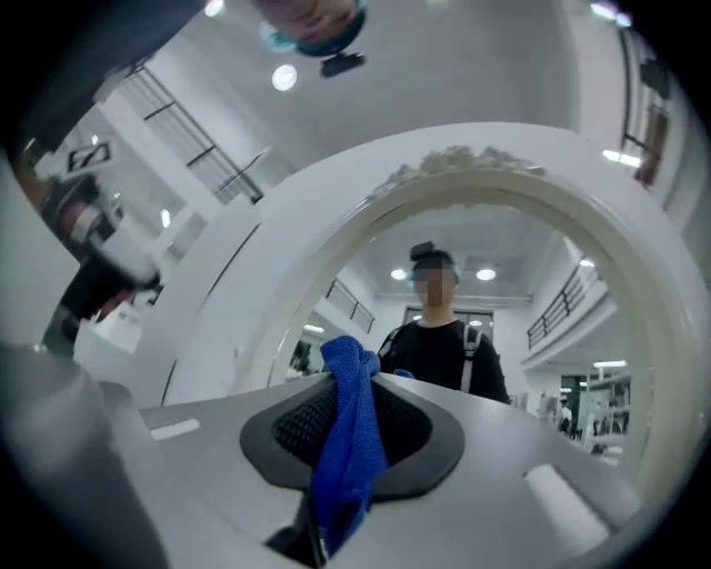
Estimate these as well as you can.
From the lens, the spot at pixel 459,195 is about 25.4 cm away.
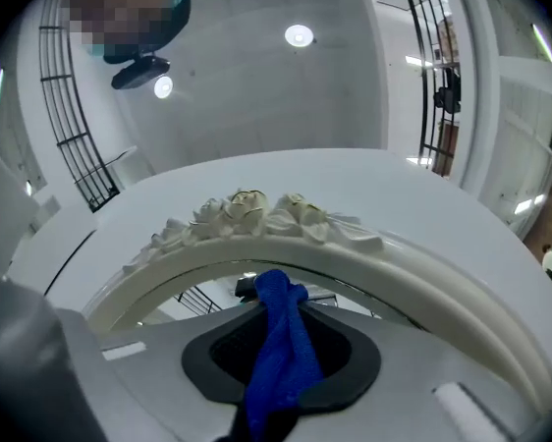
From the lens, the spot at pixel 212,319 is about 7.1 cm away.
